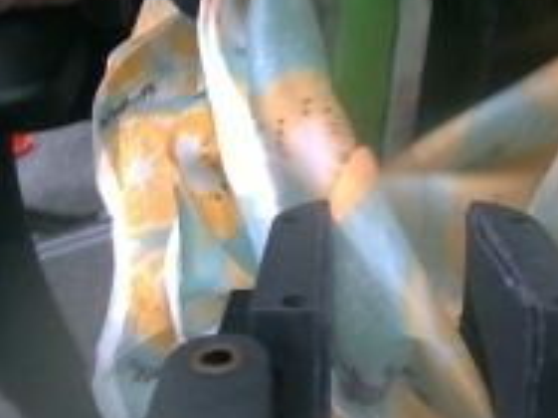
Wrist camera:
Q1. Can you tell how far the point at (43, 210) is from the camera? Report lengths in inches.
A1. 60.5in

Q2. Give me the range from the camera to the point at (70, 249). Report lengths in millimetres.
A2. 1417mm

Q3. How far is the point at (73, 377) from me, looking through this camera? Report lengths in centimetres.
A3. 48.2cm

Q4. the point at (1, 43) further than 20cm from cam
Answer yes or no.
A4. Yes

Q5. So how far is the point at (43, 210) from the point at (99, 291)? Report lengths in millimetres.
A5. 342mm

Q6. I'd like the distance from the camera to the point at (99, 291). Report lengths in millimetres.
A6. 1297mm

